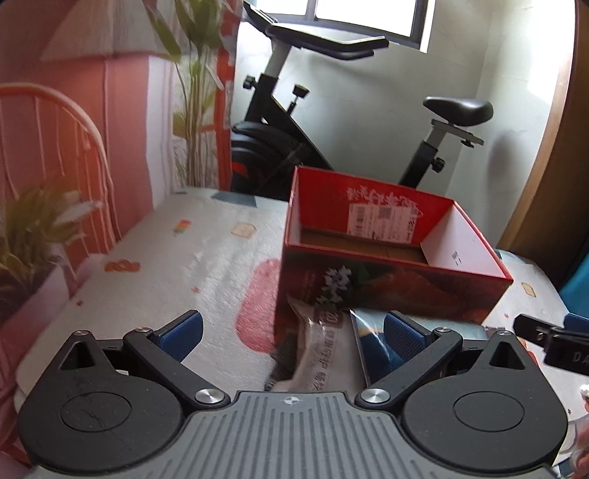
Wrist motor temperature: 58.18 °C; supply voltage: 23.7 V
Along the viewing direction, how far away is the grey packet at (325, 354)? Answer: about 9.3 inches
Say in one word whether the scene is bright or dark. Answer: Bright
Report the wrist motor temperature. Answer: 58.18 °C
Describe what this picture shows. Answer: A robot gripper faces a table holding an open red box and some packets, with an exercise bike standing behind it by a window.
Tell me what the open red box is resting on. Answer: The open red box is on a table with a light, patterned covering.
